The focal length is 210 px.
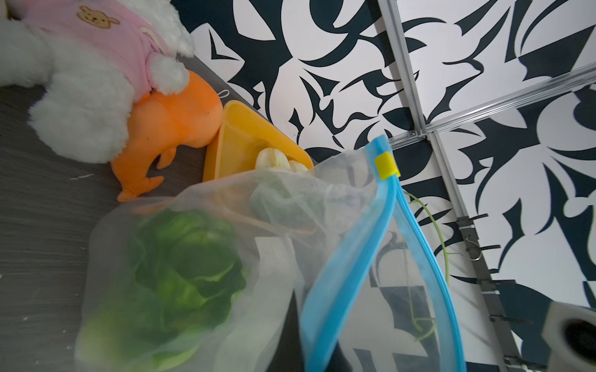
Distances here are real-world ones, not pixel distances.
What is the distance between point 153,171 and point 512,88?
37.40 inches

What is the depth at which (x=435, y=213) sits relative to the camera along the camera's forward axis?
0.670 metres

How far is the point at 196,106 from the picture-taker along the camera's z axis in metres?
0.339

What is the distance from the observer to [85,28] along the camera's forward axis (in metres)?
0.242

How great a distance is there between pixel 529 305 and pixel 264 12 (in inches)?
34.14

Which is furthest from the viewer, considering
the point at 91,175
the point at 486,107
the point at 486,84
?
the point at 486,107

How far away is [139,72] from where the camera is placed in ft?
0.917

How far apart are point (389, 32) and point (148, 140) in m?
0.497

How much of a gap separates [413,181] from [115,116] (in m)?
0.793

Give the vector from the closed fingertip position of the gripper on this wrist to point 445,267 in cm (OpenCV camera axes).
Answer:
(39.2, 18.0, 48.0)

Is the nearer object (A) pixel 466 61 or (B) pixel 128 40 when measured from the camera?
(B) pixel 128 40

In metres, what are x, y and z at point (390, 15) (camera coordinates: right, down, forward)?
(0.176, -0.313, 0.423)

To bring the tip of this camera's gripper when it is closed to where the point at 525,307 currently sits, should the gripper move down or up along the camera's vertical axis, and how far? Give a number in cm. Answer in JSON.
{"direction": "down", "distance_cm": 23.9}

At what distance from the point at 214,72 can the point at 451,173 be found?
75.7 cm

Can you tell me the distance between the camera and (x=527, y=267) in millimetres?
515

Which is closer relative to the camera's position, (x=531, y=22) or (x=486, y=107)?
(x=531, y=22)

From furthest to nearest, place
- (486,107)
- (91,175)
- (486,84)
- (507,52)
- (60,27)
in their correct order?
(486,107)
(486,84)
(507,52)
(91,175)
(60,27)

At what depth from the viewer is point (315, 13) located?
17.31 inches

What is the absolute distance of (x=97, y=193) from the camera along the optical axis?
0.283 metres

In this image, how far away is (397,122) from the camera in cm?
74.9

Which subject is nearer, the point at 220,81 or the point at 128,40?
the point at 128,40

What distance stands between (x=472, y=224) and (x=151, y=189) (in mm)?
774

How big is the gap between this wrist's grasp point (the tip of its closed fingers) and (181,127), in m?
0.331

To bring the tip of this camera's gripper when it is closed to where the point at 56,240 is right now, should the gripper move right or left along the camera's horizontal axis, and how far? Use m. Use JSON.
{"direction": "left", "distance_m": 0.288}

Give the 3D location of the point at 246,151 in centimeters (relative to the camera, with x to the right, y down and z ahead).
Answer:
(-14.7, -6.6, 53.3)

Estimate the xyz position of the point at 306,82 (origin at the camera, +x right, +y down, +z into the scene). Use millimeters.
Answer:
(8, -255, 588)

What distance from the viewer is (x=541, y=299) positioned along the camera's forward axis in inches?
19.12
